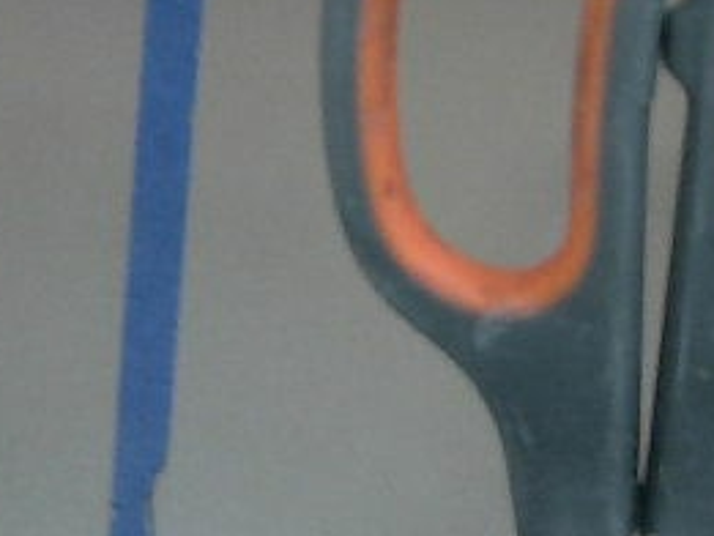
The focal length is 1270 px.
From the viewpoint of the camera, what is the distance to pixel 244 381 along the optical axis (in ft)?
0.79

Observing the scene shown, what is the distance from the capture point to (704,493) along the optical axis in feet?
0.45

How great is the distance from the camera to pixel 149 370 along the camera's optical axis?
0.791 ft

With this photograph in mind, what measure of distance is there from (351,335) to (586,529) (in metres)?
0.10

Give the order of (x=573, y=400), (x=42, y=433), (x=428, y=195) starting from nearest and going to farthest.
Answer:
(x=573, y=400), (x=428, y=195), (x=42, y=433)

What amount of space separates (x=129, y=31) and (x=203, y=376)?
2.50 inches

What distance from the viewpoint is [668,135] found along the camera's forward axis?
21.1 centimetres

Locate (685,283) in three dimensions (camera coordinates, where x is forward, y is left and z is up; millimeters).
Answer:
(128, -34, -2)

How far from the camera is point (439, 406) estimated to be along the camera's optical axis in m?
0.24

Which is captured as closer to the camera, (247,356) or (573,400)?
(573,400)

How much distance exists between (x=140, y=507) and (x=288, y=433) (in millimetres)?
31

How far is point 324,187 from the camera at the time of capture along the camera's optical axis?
22.9 cm

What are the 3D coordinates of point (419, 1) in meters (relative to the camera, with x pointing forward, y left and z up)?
(0.219, -0.011, 0.046)

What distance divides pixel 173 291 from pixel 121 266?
0.01m

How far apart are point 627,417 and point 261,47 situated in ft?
0.38

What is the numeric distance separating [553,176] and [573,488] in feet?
0.31

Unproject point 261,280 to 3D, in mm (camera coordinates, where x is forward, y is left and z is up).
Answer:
(235, 17, -2)

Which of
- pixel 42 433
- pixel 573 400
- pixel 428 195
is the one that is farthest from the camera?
pixel 42 433

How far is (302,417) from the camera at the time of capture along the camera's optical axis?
240 mm

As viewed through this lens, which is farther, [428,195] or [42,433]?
[42,433]

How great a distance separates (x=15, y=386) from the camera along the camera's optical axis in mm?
245

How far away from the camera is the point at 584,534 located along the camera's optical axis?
13.9 cm
